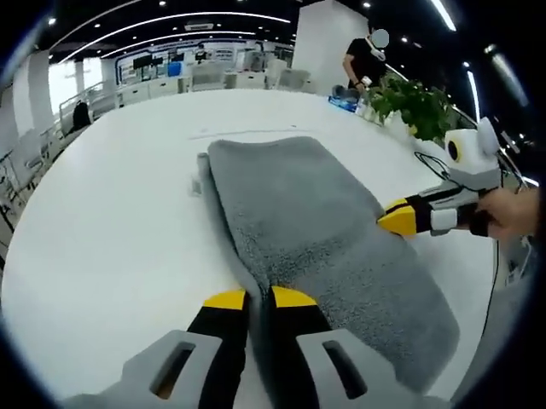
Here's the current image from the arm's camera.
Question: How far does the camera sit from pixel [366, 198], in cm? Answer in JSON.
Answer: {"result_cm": 19.1}

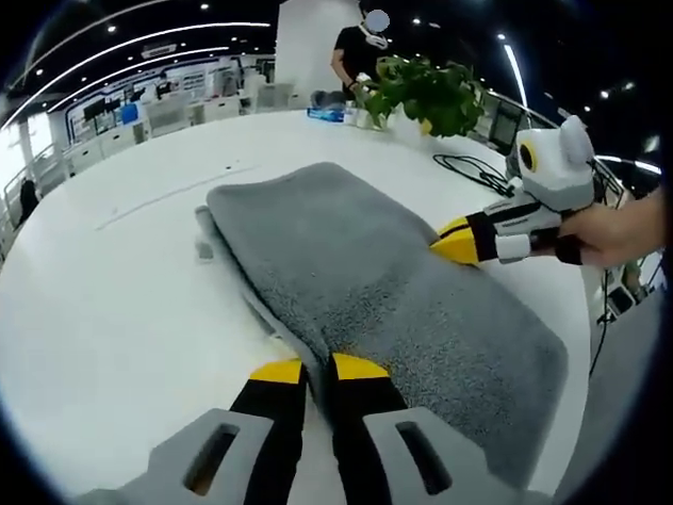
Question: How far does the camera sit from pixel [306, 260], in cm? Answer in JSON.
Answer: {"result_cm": 15.7}

